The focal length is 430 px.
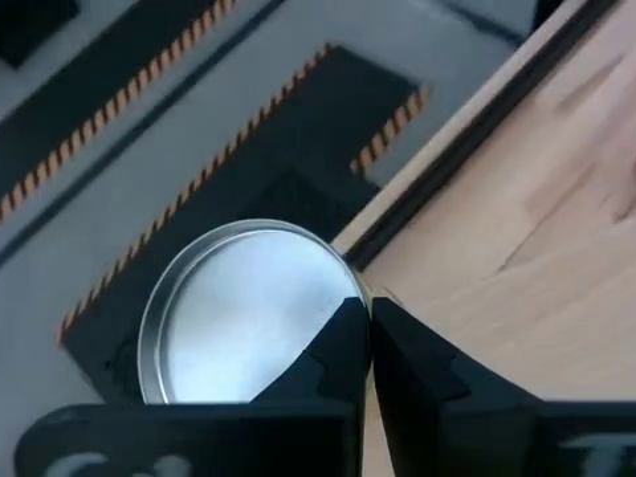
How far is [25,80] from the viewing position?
2.14 meters

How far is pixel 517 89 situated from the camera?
0.44 m

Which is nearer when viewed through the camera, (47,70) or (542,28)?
(542,28)

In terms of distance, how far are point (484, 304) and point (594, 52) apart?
37.5 centimetres

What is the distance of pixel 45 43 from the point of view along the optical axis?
2211 mm

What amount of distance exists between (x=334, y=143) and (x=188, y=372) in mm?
1424

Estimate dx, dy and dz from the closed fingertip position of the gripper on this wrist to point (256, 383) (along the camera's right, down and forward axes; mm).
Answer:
(-31, 23, 18)

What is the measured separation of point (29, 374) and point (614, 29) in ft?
6.12

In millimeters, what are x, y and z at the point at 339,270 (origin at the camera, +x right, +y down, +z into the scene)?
(6, 9, 122)

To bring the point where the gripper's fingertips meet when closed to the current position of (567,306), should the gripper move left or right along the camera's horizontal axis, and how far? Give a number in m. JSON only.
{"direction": "right", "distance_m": 0.126}

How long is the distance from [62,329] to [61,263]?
0.28 m

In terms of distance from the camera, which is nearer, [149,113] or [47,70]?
[149,113]

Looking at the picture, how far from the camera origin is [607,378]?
0.711ft

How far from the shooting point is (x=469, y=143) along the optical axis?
0.43 m

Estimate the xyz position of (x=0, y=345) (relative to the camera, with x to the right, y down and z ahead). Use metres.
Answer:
(-1.190, 0.401, 1.615)

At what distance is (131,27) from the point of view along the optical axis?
81.09 inches

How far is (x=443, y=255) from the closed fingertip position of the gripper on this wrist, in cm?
32.6

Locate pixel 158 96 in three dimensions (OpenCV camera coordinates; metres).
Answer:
(-0.677, -0.604, 1.834)

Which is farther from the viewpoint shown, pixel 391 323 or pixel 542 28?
pixel 542 28

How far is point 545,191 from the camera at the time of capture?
1.357 feet

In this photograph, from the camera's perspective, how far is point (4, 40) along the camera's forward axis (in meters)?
2.14

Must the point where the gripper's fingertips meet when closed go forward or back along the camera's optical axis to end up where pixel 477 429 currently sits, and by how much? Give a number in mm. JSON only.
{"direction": "back", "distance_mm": 62}

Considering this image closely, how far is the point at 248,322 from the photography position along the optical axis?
0.434ft

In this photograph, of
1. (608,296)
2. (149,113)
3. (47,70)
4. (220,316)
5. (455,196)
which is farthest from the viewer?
(47,70)

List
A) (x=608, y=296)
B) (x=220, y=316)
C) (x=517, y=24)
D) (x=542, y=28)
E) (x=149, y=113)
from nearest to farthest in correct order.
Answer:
(x=220, y=316), (x=608, y=296), (x=542, y=28), (x=517, y=24), (x=149, y=113)

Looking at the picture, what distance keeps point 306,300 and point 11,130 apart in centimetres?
243.6

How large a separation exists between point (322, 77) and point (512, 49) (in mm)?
682
